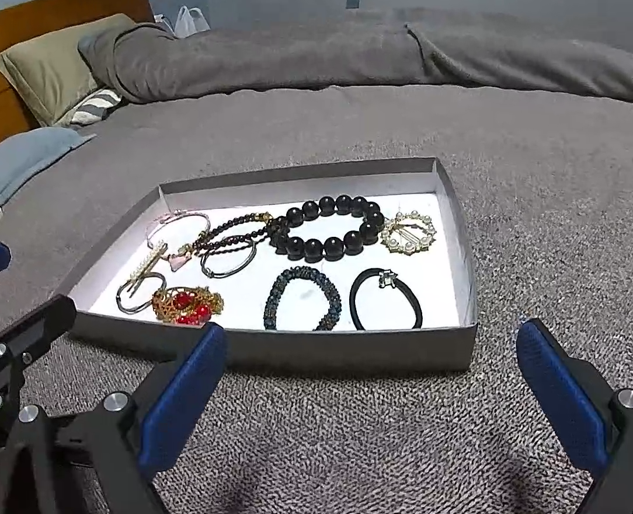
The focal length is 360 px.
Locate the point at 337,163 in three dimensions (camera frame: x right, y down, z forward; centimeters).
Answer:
(1.8, -8.3, 31.5)

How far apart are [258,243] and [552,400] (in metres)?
0.254

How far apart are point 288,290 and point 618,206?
0.298 m

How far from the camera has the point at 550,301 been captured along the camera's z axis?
0.613ft

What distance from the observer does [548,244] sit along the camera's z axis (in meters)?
0.227

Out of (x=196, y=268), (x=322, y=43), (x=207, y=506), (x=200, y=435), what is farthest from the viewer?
(x=322, y=43)

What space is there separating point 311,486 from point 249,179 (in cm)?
27.5

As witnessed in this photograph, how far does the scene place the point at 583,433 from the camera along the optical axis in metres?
0.059

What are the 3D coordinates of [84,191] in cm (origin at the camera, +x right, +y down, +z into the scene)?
(-38.3, -9.5, 49.3)

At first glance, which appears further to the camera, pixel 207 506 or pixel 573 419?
pixel 207 506

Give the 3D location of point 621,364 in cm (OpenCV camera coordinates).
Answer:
(15.7, 6.3, 13.4)

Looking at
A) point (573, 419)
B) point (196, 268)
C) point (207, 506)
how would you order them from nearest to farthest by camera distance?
point (573, 419) < point (207, 506) < point (196, 268)

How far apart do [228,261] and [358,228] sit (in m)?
0.109

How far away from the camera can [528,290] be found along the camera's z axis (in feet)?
0.653

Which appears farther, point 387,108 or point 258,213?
point 387,108

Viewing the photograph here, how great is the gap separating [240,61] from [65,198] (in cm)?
54.4

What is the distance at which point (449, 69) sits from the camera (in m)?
0.606

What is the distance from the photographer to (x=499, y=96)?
1.742 feet

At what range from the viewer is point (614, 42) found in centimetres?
138.6

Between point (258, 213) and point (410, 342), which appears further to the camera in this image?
point (258, 213)

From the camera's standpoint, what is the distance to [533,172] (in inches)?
12.36

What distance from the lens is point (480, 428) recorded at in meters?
0.137

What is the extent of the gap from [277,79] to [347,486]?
0.809 m
